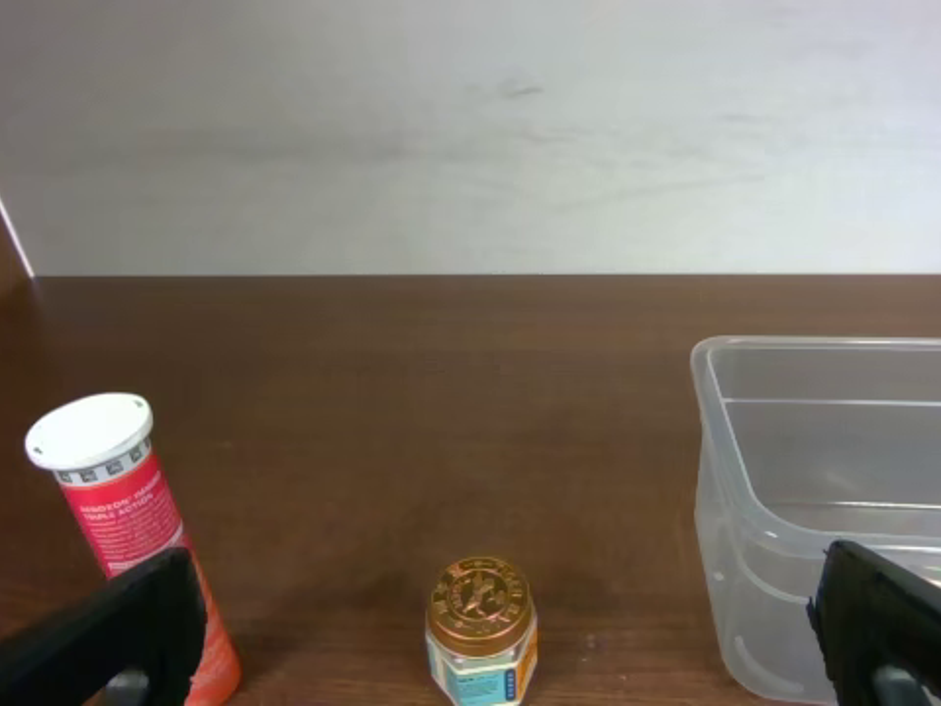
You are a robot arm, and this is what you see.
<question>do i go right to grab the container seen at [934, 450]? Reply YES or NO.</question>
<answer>YES</answer>
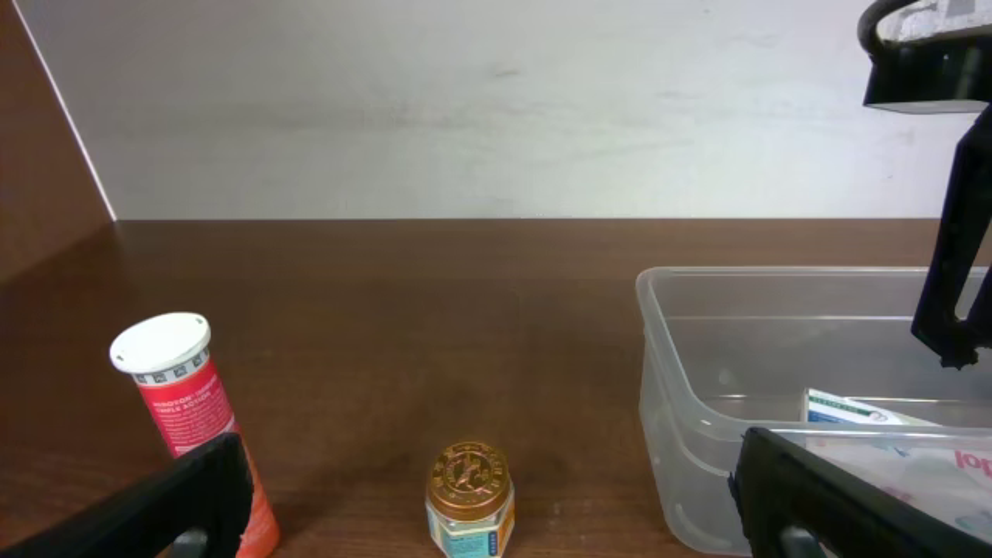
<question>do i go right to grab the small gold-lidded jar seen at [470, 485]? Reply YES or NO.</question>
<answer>NO</answer>
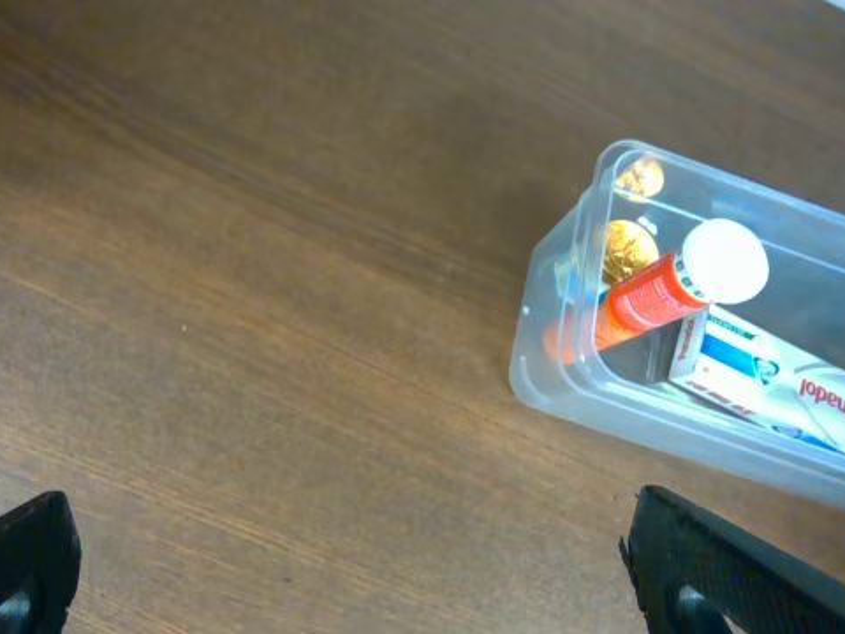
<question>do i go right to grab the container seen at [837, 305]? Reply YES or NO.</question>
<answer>YES</answer>
